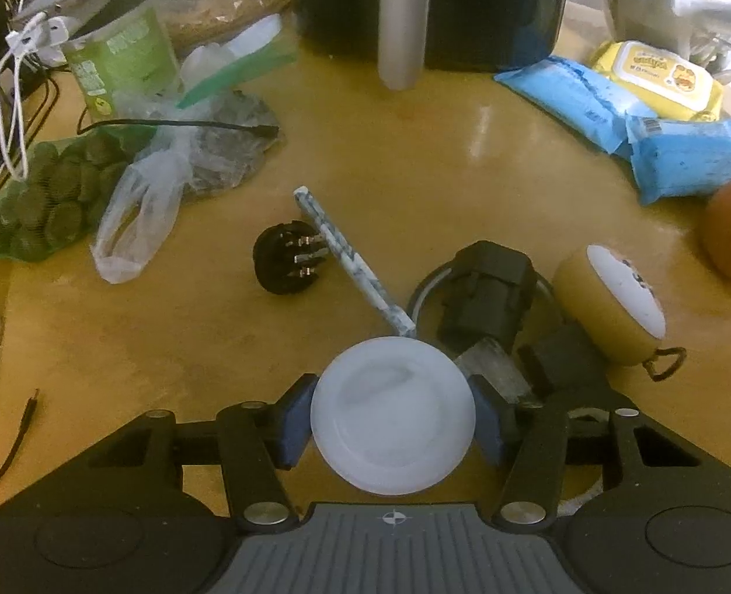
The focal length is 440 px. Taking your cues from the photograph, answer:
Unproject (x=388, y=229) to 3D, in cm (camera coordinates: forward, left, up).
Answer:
(25.9, -1.4, 4.1)

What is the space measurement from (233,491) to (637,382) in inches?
8.74

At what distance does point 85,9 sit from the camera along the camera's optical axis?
0.203 meters

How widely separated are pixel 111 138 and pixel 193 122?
0.067 m

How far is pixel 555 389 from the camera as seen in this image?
181mm

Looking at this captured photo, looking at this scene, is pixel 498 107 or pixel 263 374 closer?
pixel 263 374

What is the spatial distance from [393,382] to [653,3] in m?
0.406

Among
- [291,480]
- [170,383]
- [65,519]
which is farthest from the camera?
[170,383]

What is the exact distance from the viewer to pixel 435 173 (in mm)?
280

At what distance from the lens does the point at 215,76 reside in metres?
0.292

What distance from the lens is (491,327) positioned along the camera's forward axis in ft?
0.619

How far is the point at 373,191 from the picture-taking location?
27.4cm

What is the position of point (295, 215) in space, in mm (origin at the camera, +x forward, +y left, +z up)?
(267, 44, 51)

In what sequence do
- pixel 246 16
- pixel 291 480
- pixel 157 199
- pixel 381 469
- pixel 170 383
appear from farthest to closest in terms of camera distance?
pixel 246 16
pixel 157 199
pixel 170 383
pixel 291 480
pixel 381 469

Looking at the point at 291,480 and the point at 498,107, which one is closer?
the point at 291,480

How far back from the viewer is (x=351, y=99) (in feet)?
1.055

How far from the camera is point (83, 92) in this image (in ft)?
0.977

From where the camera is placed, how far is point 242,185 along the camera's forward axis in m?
0.281

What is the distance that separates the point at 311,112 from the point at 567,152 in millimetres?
200

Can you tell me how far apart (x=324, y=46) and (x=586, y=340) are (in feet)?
1.077

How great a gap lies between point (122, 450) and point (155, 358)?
158 millimetres

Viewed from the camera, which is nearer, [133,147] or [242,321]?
[242,321]

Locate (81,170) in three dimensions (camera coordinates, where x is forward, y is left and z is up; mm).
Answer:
(248, 201, 87)
